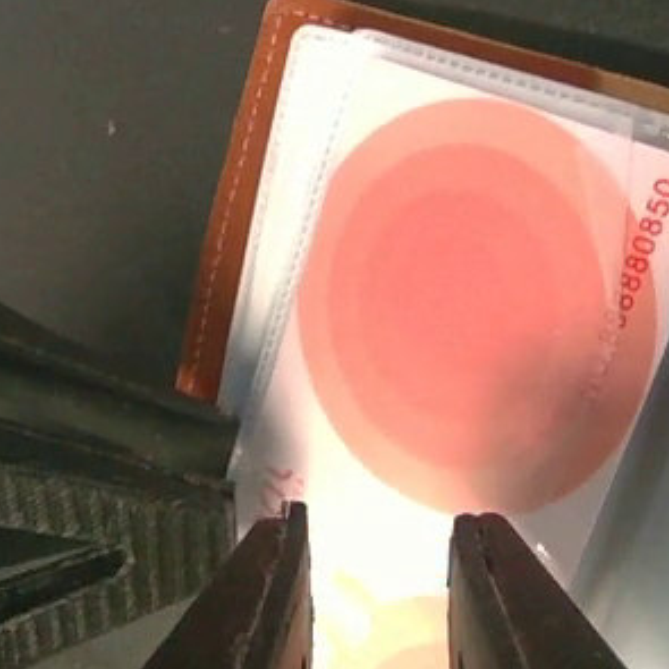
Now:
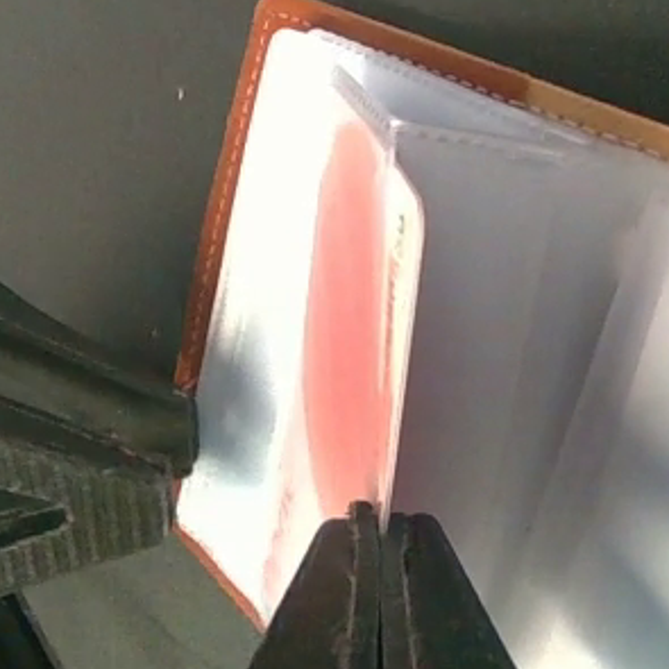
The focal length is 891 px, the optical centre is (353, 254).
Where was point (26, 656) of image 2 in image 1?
out of view
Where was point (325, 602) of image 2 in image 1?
on the gripper
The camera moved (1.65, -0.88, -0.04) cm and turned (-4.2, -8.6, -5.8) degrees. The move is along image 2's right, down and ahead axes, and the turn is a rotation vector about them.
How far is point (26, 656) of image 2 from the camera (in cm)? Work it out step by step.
In image 1: out of view, so can't triangulate
Depth ≈ 22.9 cm
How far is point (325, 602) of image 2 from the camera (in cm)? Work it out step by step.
In image 1: it moves with the camera, so can't triangulate
Depth ≈ 7.3 cm
